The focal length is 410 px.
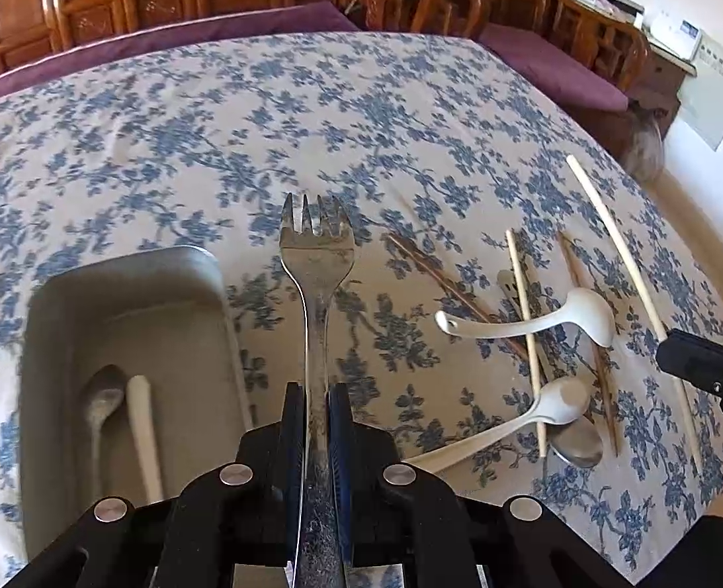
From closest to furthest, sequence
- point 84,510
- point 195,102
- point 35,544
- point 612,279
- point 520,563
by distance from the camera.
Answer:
1. point 520,563
2. point 35,544
3. point 84,510
4. point 612,279
5. point 195,102

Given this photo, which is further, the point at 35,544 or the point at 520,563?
the point at 35,544

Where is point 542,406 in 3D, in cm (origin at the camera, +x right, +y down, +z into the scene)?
(11.1, 6.8, 22.5)

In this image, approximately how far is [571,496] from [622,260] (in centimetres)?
24.3

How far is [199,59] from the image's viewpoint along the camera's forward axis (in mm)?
491

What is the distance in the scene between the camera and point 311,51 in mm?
532

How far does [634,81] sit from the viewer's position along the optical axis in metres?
0.999

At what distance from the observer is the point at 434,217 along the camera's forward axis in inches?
13.28

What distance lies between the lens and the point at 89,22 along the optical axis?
0.805 meters

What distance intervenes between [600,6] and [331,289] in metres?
1.896

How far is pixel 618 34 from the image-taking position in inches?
37.47

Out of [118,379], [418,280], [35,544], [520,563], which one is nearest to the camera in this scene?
[520,563]

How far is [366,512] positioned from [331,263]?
97 millimetres

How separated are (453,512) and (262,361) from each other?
18.8cm

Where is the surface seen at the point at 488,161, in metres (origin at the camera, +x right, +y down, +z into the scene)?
(0.137, -0.139, 0.403)

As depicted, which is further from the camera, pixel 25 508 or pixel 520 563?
pixel 25 508

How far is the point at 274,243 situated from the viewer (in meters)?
0.296

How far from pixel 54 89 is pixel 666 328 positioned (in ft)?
2.763

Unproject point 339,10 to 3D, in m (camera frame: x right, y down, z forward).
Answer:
(-0.044, -0.876, 1.041)

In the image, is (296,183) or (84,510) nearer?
(84,510)

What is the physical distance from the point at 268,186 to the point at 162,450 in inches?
9.00

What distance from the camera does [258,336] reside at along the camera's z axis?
9.83 inches

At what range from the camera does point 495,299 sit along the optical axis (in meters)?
0.294
